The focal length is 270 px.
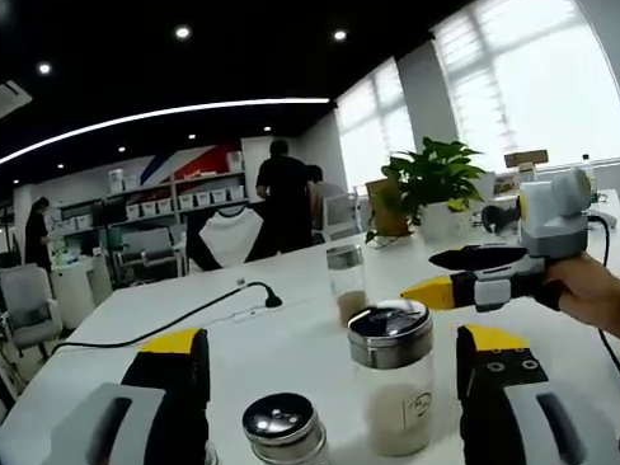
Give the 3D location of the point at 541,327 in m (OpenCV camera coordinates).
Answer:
(0.285, 0.128, 0.226)

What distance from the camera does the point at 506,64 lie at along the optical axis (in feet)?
5.00

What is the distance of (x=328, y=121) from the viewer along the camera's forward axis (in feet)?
14.91

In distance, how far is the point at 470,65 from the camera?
186.6 cm

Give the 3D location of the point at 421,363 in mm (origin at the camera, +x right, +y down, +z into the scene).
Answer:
(64, 80, 136)

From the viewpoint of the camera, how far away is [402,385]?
0.14 meters

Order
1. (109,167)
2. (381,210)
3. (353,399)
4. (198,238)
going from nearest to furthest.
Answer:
(353,399) → (381,210) → (198,238) → (109,167)

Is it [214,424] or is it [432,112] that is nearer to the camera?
[214,424]

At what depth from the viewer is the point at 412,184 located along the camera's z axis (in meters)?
0.91

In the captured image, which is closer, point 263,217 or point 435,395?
point 435,395

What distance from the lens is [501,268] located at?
187 mm

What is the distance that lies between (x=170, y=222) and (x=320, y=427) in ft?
16.73

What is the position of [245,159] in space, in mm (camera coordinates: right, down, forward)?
(-1290, -1424, 5064)

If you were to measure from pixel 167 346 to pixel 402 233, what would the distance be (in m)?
1.06

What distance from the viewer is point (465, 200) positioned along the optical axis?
0.87 metres

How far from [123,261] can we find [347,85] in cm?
475.8

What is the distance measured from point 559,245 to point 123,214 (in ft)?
13.20

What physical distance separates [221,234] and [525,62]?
2.64m

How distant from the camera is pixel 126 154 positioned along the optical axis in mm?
4244

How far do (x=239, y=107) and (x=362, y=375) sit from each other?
5041mm

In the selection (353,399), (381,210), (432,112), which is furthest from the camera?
(432,112)

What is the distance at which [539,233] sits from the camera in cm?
15.9

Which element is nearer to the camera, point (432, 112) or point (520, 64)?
point (520, 64)
